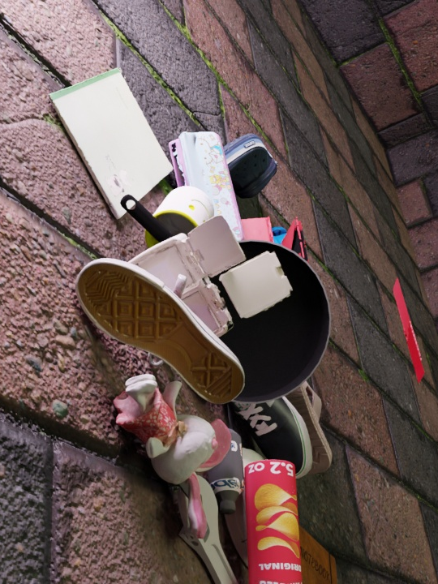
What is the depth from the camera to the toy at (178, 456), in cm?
85.2
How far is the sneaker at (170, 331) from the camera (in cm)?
89.3
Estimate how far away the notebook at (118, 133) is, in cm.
107.9
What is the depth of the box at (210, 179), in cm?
120.1
